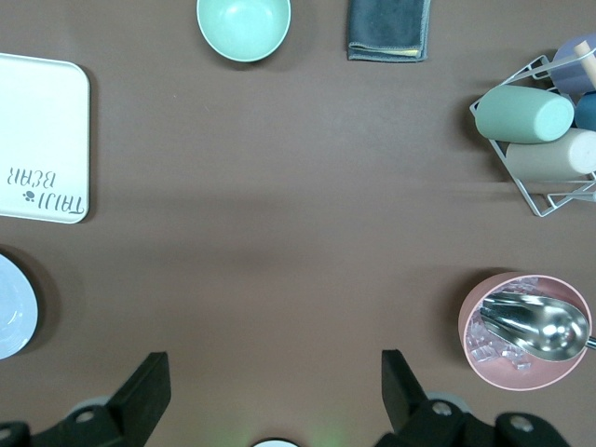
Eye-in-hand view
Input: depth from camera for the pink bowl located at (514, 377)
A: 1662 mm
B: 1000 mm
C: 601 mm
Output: C: 601 mm
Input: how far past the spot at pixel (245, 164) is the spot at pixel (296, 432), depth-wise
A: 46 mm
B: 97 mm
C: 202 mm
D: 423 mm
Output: B: 97 mm
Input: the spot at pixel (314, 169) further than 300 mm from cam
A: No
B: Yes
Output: B: Yes
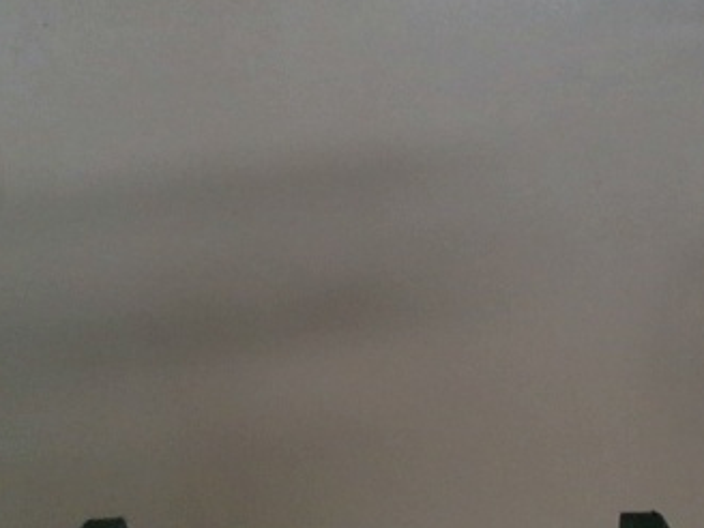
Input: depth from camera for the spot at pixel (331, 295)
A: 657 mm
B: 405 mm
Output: A: 657 mm
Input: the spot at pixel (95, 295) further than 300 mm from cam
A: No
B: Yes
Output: B: Yes
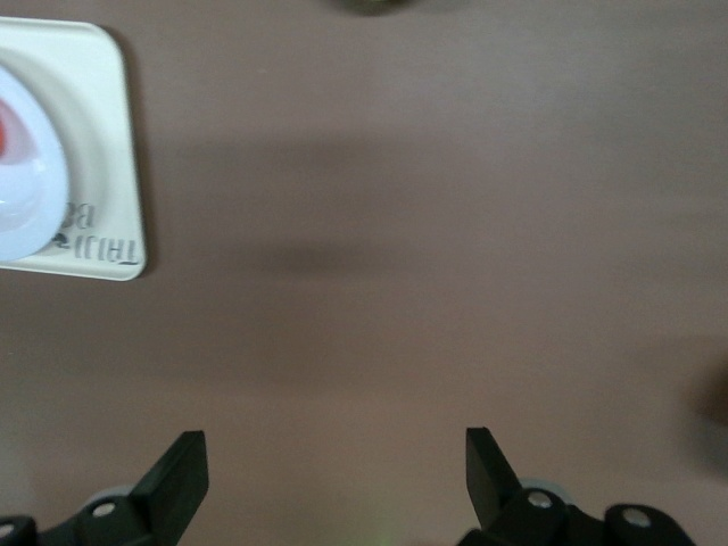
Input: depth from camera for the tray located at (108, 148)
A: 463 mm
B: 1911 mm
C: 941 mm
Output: A: 463 mm
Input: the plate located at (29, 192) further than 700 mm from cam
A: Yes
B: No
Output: B: No
